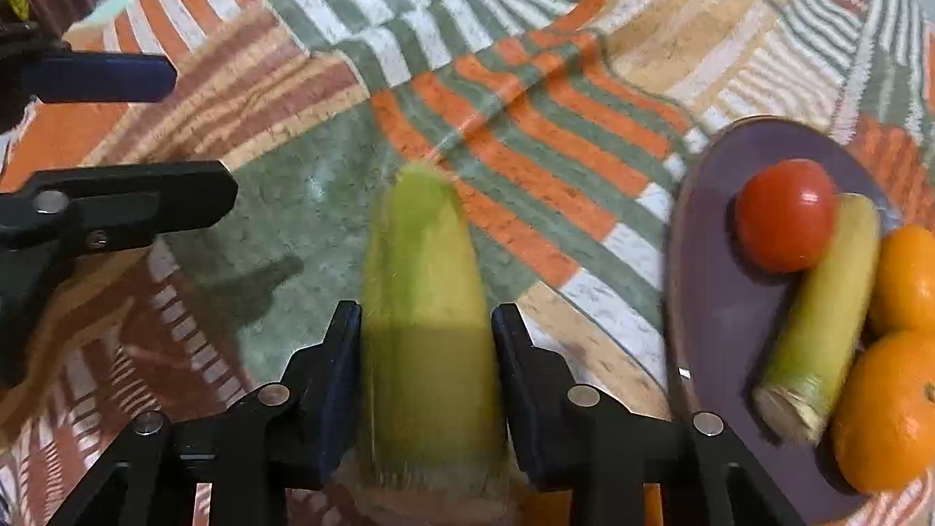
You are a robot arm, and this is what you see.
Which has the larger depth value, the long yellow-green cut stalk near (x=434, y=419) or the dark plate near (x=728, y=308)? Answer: dark plate
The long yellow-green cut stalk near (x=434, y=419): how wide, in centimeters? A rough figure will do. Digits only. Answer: 3
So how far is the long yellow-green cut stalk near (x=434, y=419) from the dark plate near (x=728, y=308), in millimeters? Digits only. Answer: 112
